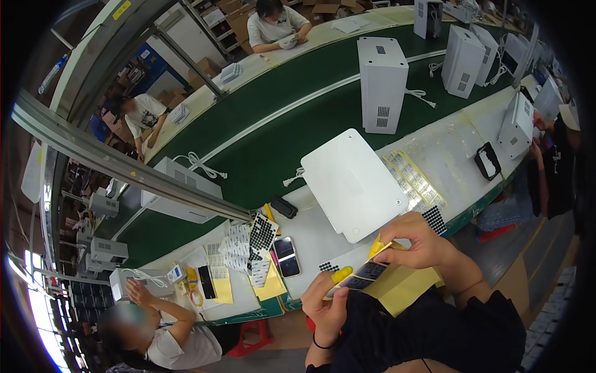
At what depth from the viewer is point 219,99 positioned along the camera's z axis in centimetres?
110.6

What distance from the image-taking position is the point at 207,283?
735mm

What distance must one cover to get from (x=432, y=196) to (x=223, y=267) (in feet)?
2.92

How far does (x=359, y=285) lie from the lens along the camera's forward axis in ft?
0.73

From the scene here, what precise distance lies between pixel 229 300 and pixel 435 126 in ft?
3.80

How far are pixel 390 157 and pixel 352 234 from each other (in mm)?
487

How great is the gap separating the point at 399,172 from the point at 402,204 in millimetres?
400

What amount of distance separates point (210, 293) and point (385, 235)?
0.82m

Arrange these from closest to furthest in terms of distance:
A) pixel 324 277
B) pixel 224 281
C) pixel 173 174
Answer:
pixel 324 277
pixel 173 174
pixel 224 281

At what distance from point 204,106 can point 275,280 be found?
1213 mm

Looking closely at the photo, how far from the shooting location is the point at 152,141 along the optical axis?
4.146 feet

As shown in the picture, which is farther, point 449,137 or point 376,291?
point 449,137

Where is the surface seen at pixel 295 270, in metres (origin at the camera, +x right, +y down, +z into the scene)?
(-0.002, 0.284, 0.657)

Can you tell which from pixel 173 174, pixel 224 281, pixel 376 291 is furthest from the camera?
pixel 224 281

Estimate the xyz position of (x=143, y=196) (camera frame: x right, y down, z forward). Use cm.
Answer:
(-57.7, 1.6, 55.9)

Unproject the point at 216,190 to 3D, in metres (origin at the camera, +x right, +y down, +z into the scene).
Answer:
(-0.373, -0.009, 0.848)

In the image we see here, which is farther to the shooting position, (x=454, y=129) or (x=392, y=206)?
(x=454, y=129)

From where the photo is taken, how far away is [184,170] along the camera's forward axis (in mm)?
656

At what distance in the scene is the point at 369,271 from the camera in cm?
21.2

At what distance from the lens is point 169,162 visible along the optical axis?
586 millimetres

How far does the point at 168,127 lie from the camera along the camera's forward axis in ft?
3.99

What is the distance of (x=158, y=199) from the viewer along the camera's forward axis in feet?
1.85
